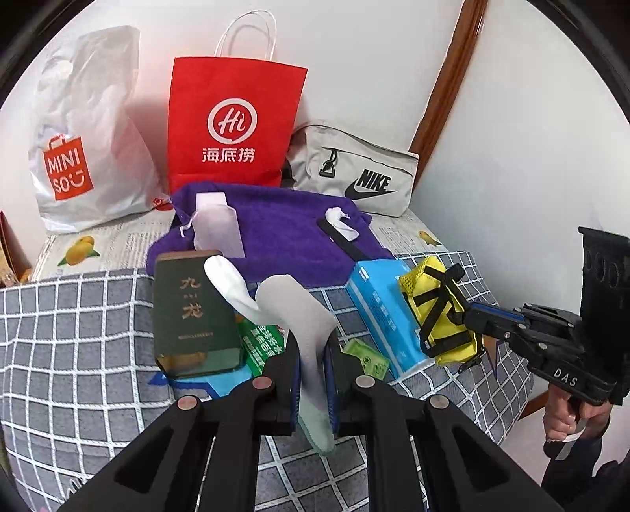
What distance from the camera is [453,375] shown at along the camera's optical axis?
0.276m

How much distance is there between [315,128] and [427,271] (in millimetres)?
398

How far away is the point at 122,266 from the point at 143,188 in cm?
14.6

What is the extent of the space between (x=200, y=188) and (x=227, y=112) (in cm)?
14.7

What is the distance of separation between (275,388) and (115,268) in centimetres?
32.2

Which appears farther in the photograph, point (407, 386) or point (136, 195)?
point (136, 195)

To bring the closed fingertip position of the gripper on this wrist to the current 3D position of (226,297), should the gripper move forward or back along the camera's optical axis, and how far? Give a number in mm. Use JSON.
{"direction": "forward", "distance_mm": 25}

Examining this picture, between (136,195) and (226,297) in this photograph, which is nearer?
(226,297)

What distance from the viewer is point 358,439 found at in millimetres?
205

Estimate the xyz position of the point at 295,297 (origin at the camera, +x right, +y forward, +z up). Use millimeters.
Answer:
(-7, 119, -12)

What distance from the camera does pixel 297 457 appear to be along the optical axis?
180mm

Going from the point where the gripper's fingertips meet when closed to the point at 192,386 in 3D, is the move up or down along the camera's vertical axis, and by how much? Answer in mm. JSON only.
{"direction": "down", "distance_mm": 78}

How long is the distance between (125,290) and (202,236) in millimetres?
121

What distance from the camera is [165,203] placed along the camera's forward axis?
385 millimetres

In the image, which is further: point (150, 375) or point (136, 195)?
point (136, 195)

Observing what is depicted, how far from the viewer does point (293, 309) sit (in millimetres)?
112

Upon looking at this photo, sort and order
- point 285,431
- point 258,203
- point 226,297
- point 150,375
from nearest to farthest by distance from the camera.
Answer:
1. point 285,431
2. point 226,297
3. point 150,375
4. point 258,203

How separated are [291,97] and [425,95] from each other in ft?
1.694

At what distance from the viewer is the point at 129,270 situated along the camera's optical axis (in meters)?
0.247

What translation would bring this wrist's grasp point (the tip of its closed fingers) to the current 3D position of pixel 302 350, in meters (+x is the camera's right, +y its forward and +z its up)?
(-0.003, -0.027, 0.001)

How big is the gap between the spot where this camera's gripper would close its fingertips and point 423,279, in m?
0.121

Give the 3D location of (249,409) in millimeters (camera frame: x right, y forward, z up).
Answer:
(-19, 65, -42)

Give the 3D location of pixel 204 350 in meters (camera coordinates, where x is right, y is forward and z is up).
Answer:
(-0.086, 0.176, -0.063)

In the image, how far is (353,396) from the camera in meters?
0.075

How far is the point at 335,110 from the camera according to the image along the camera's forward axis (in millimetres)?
509

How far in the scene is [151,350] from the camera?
0.681 feet

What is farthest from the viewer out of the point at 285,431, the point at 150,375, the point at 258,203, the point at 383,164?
the point at 383,164
